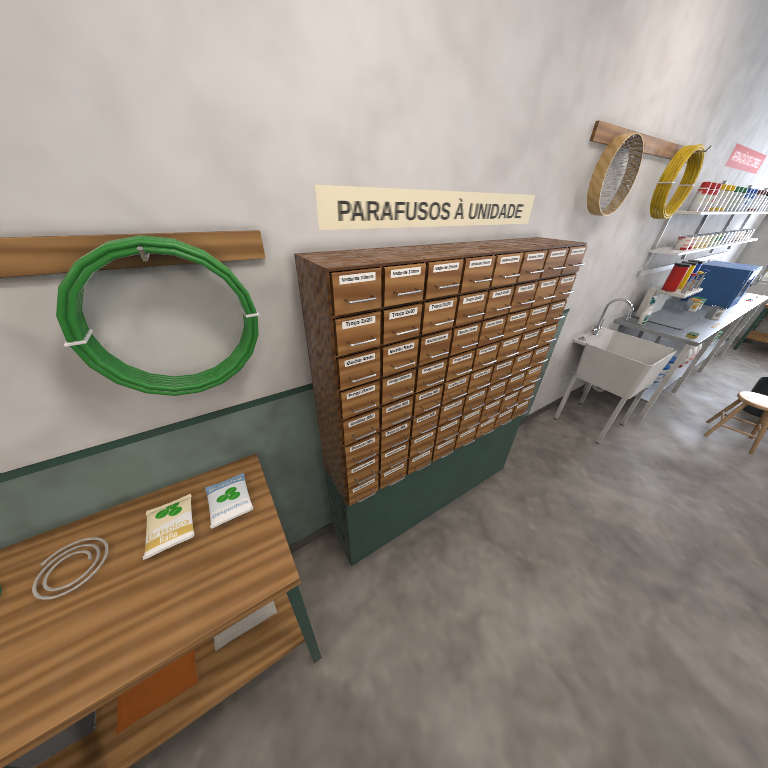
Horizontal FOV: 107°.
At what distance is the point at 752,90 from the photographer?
2195 millimetres

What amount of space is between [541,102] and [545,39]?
7.19 inches

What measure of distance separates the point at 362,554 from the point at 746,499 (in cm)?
296.7

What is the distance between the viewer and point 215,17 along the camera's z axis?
654 mm

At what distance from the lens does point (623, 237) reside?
7.189 feet

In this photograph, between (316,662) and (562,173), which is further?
(562,173)

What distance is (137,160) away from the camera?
69.2cm

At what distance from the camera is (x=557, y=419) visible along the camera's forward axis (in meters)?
2.94

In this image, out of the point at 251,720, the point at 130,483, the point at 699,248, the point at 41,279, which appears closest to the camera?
the point at 41,279

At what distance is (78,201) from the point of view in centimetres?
67.3

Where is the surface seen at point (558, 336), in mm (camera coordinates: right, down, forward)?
(1477, -402, 2389)

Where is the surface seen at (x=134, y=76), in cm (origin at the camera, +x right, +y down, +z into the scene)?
(-55.9, -68.9, 63.2)

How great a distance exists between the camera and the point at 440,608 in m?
1.55

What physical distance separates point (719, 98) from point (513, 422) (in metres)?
2.71

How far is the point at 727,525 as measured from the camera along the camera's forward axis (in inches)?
78.59

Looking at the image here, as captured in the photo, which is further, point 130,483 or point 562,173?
point 562,173

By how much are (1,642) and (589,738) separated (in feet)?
6.82

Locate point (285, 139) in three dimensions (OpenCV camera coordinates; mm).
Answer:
(-288, -714, 824)

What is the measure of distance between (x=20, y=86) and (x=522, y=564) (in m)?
2.62

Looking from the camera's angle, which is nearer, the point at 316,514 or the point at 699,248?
the point at 316,514

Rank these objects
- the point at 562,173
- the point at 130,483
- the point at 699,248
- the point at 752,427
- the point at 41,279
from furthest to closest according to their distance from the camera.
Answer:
the point at 752,427 > the point at 699,248 > the point at 562,173 > the point at 130,483 > the point at 41,279

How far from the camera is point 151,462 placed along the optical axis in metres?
1.05

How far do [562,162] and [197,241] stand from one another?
1.76 meters
